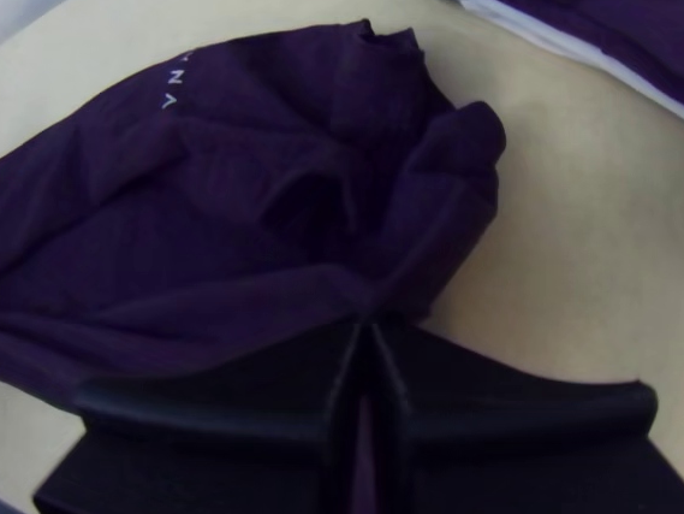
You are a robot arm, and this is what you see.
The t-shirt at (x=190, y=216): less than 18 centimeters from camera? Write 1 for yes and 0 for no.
0

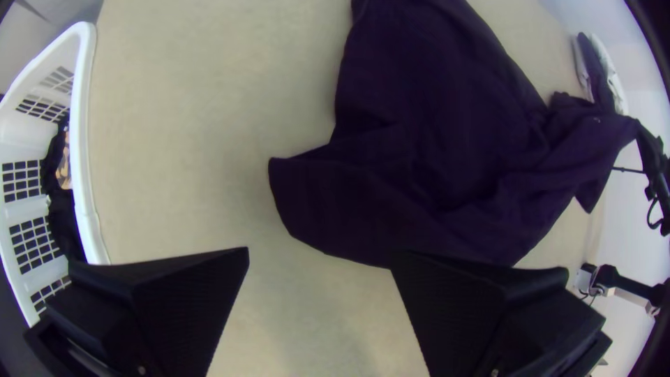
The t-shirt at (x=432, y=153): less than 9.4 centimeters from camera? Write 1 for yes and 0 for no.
0

